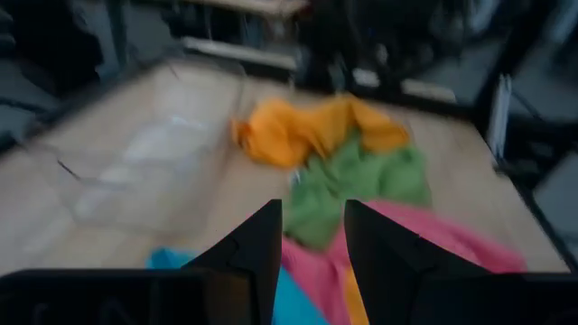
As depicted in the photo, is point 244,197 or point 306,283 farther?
point 244,197

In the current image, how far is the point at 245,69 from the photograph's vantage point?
0.717 meters

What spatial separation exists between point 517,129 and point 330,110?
483 millimetres

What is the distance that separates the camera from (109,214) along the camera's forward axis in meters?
0.312

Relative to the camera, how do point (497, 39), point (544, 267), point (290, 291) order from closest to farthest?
1. point (290, 291)
2. point (544, 267)
3. point (497, 39)

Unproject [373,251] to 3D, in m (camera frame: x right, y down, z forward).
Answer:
(0.022, 0.023, 0.079)

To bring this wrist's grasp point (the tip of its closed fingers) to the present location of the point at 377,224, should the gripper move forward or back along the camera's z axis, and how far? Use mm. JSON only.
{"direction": "back", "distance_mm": 28}

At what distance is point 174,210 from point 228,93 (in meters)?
0.339

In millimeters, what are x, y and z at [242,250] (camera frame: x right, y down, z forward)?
(-11, 19, 67)

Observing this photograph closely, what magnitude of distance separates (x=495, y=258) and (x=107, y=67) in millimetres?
2971

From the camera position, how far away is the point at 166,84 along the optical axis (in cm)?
59.5

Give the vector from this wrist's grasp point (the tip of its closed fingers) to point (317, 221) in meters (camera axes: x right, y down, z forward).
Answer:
(0.013, 0.031, 0.150)

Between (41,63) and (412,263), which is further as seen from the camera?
(41,63)

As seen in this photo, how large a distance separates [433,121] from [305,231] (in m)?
0.513

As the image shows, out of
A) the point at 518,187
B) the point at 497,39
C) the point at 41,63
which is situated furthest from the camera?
the point at 41,63

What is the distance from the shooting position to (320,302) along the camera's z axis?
0.197 metres

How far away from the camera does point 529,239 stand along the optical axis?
38.5 cm

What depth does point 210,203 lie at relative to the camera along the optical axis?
35.1cm

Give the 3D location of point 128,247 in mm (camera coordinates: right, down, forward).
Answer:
(-158, 80, 282)

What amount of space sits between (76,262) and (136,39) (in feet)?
10.322

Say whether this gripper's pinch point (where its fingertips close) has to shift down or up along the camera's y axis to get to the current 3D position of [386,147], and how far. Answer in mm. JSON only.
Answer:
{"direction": "up", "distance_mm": 46}

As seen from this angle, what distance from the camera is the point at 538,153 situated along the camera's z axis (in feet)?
2.073

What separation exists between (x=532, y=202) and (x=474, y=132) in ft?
0.734

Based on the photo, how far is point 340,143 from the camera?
43.4cm

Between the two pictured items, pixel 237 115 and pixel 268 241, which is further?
pixel 237 115

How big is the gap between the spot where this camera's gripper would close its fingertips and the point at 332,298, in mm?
124

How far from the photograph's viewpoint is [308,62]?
66.1cm
